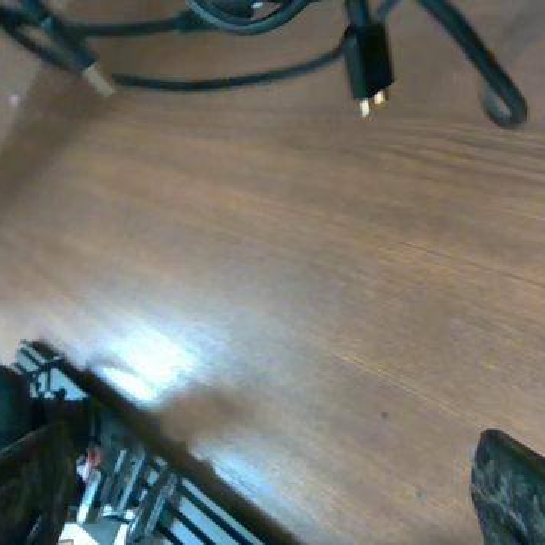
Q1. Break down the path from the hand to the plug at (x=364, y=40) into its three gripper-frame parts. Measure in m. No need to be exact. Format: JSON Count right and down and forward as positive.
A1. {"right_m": 0.03, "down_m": -0.07, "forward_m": 0.10}

